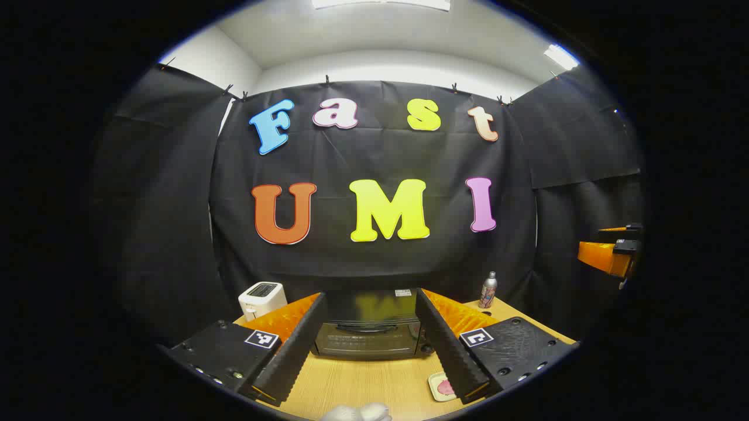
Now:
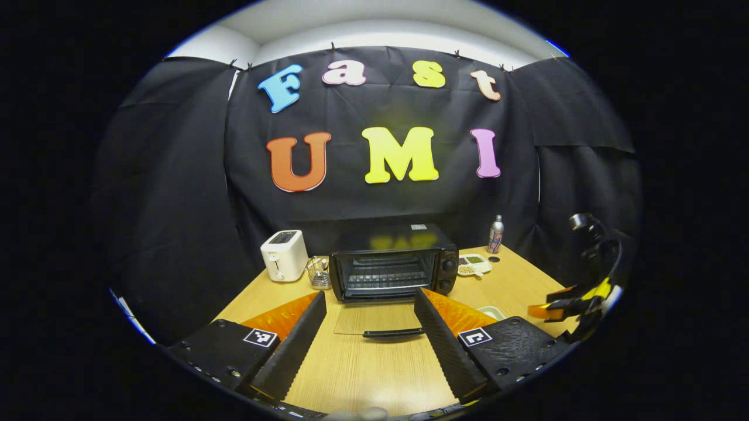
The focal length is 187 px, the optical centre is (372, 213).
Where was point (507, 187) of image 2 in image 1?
[502, 238]
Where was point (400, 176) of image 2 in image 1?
[388, 235]
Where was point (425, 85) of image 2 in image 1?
[419, 128]
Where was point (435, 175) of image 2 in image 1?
[426, 233]
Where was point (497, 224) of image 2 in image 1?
[490, 281]
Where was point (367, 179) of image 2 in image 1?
[353, 237]
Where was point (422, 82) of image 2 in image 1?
[416, 124]
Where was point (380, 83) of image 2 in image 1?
[372, 127]
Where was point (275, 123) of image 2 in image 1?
[262, 166]
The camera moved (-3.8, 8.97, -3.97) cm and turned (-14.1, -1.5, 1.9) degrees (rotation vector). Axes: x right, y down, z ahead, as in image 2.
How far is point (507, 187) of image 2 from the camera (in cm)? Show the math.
Match in image 1: (502, 238)
Lens distortion: too large to triangulate
Depth ≈ 82.3 cm
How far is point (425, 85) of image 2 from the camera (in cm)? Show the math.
Match in image 1: (419, 128)
Lens distortion: too large to triangulate
Depth ≈ 71.6 cm
